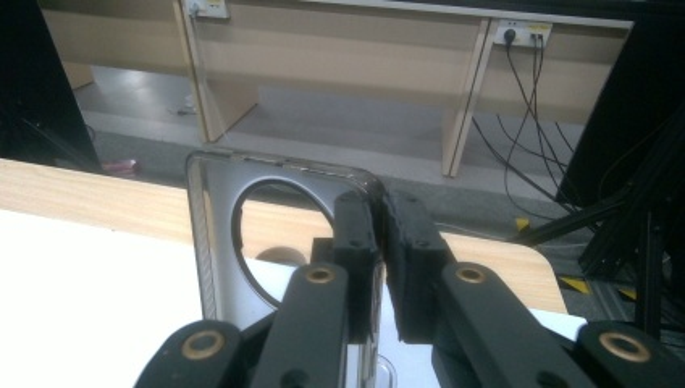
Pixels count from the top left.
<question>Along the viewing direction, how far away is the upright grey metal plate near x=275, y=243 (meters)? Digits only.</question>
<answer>0.34</answer>
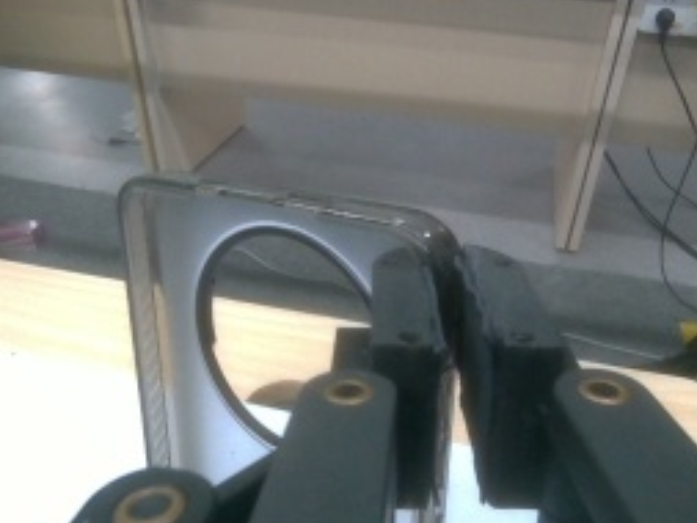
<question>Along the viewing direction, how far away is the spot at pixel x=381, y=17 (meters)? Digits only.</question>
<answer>1.38</answer>
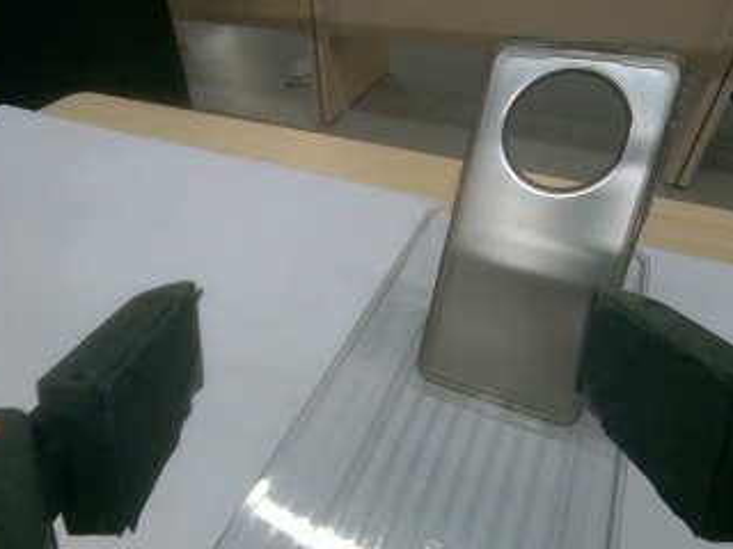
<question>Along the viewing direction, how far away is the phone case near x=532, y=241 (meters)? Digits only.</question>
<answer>0.23</answer>
